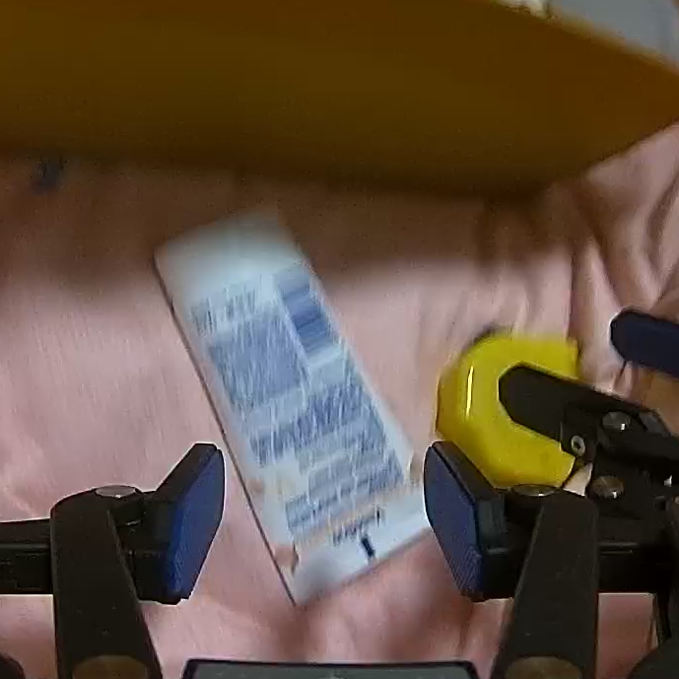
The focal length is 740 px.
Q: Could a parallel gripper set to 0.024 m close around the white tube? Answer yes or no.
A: No
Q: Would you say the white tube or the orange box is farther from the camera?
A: The white tube
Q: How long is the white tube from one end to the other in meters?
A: Roughly 0.117 m
